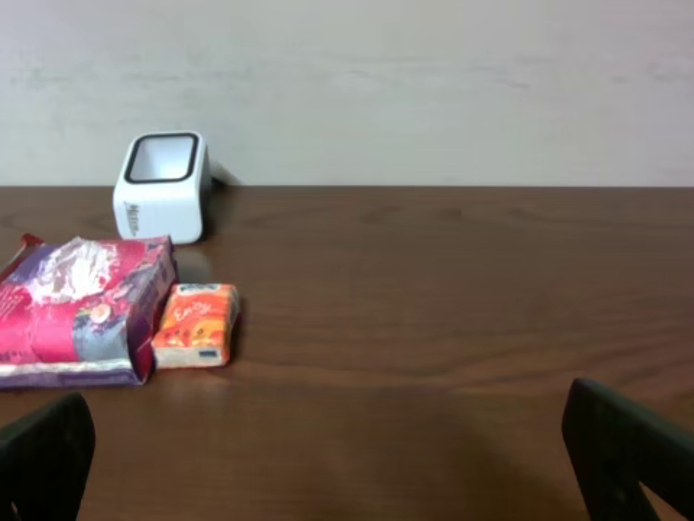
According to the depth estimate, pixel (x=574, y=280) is 43 centimeters from the camera.
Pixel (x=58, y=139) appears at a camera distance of 59 centimeters.
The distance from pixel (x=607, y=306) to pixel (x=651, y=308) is 3 centimeters.
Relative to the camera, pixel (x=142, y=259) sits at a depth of 35 centimeters.
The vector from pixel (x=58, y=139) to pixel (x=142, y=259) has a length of 36 centimeters.
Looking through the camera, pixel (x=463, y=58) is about 53 centimeters away.
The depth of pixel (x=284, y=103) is 56 centimeters.
